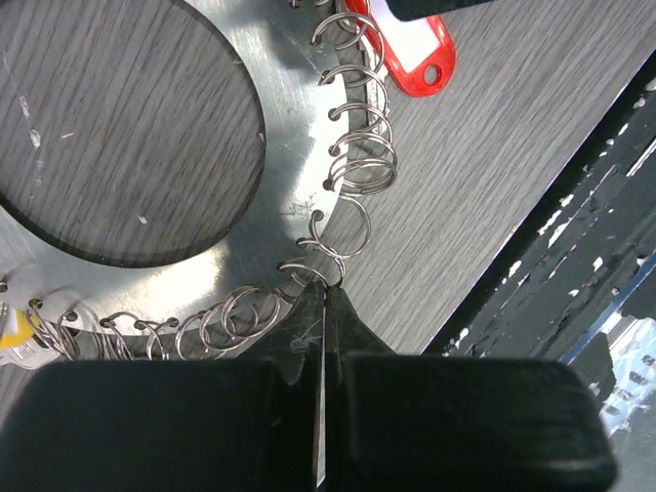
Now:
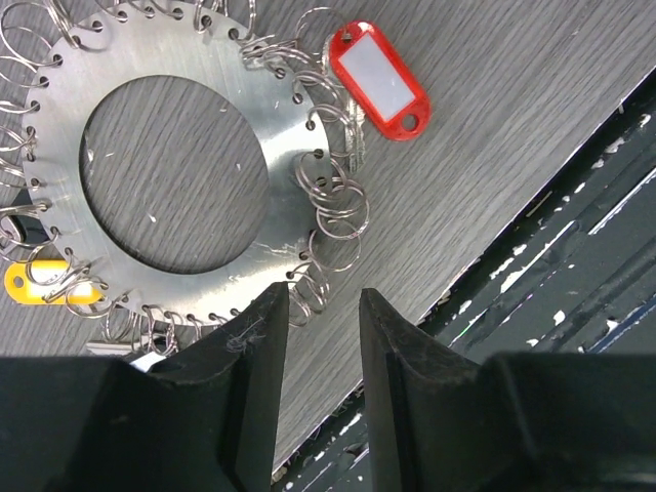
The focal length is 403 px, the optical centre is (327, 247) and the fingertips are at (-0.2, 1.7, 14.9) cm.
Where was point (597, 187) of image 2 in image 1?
[638, 126]
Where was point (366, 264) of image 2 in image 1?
[416, 239]
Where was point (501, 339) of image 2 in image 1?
[547, 295]
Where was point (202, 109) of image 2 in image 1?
[208, 61]
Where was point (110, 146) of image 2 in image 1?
[67, 122]
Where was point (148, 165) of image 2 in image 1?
[130, 146]
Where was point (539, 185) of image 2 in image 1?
[587, 130]
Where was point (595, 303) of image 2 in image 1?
[626, 245]
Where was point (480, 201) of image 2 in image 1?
[532, 153]
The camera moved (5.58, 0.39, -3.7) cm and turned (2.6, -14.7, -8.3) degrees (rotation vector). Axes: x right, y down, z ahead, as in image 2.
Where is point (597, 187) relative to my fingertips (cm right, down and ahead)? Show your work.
In image 1: (638, 126)
Lens distortion: small
With the camera's turn undone = (638, 126) rotated by (-2.6, 14.7, 8.3) degrees = (863, 181)
Parallax in x = 863 - 597 = 266 px
Pixels from centre = 863 - 327 = 536 px
Depth = (focal length · move right - pixels from centre · move ahead) / parallax = (403 · 5.58 - 536 · (-3.7)) / 266 = (2248.74 - (-1983.2)) / 266 = 4231.94 / 266 = 15.9 cm
Right of the camera ≈ 10.8 cm
Down from the camera ≈ -2.4 cm
Offset = (right, down, depth) - fingertips = (10.8, -2.4, 15.9) - (-0.2, 1.7, 14.9) = (11.0, -4.1, 1.0) cm
Would closing now pinch that exact spot? no
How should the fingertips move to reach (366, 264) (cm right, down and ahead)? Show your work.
In image 1: (416, 239)
Lens distortion: small
With the camera's turn undone = (416, 239) rotated by (-2.6, 14.7, 8.3) degrees = (532, 280)
Parallax in x = 532 - 366 = 166 px
Pixels from centre = 532 - 327 = 205 px
Depth = (focal length · move right - pixels from centre · move ahead) / parallax = (403 · 5.58 - 205 · (-3.7)) / 166 = (2248.74 - (-758.5)) / 166 = 3007.24 / 166 = 18.1 cm
Right of the camera = (x - centre x) · depth / focal length = (366 - 327) · 18.1 / 403 = 1.8 cm
Down from the camera = (y - centre y) · depth / focal length = (264 - 247) · 18.1 / 403 = 0.8 cm
Offset = (right, down, depth) - fingertips = (1.8, 0.8, 18.1) - (-0.2, 1.7, 14.9) = (2.0, -0.9, 3.2) cm
Would closing now pinch that exact spot? no
